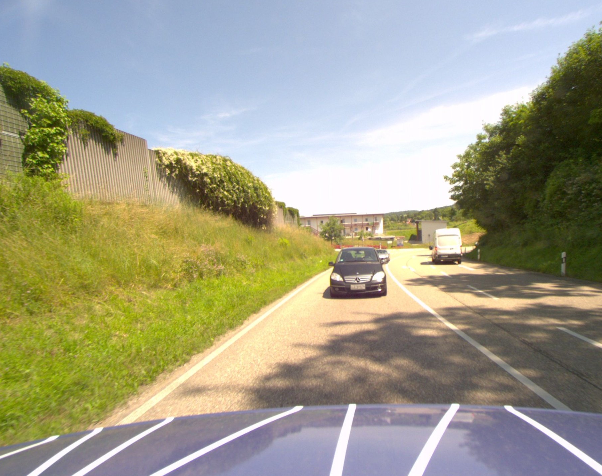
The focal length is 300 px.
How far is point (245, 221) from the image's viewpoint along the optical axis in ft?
73.8

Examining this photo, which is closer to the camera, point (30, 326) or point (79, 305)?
point (30, 326)

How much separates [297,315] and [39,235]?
5.92m

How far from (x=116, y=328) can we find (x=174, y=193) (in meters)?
13.1

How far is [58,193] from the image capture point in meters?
9.80

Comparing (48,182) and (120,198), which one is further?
(120,198)

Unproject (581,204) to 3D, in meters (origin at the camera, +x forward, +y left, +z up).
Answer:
(15.21, -16.35, 1.97)

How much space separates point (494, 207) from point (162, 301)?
3504cm

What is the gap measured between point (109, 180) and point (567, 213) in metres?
24.9

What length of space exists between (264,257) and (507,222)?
24226 mm

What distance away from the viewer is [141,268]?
878cm

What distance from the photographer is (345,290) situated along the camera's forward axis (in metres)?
8.76

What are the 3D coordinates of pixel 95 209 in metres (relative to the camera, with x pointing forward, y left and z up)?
(11.94, 6.83, 0.91)

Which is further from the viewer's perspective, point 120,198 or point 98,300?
point 120,198

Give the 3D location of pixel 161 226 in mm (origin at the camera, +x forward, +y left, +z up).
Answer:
(12731, 5109, 403)

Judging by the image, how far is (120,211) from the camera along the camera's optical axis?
1354 centimetres

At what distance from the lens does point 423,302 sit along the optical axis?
810 centimetres

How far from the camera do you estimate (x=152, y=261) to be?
9.73m

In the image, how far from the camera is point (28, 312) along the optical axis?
18.8 ft

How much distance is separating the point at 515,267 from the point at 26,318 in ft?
66.8

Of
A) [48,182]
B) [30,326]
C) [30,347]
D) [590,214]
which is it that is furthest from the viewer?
[590,214]

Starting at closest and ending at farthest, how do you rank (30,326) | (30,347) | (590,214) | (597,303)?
(30,347), (30,326), (597,303), (590,214)

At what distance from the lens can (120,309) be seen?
7132 mm
